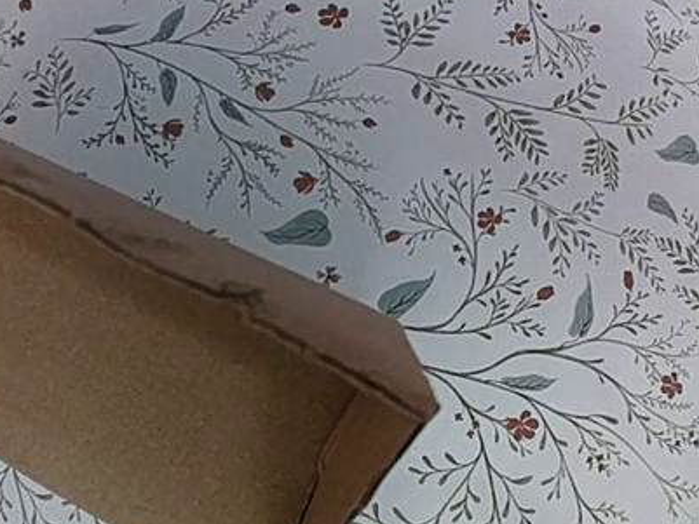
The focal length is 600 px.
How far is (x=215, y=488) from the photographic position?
0.115 m

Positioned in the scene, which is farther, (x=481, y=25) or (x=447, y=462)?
(x=481, y=25)

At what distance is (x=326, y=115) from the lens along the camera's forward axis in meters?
0.307

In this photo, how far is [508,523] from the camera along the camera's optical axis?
27.9 cm

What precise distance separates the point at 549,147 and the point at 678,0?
0.156 m

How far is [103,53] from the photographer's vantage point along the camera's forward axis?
1.017ft

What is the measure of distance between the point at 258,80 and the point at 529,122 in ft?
0.487

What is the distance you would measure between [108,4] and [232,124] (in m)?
0.117

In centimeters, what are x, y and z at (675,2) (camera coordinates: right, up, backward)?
(21.8, 16.7, -32.7)

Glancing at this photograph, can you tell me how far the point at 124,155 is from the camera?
30.1 centimetres

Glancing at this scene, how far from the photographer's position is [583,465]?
28.4 centimetres

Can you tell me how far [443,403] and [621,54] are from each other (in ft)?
0.748

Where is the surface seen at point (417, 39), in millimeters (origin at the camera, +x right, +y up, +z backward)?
(40, 124, -315)

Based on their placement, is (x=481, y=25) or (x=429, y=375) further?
(x=481, y=25)

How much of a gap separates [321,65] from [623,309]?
0.209 meters

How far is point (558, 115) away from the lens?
0.311 m

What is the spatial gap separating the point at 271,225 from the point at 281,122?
5.6 cm

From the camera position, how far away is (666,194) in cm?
30.7

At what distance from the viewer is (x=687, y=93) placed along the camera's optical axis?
0.317 m

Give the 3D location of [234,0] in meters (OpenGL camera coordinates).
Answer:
(-0.064, 0.151, -0.316)

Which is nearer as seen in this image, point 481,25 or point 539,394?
point 539,394
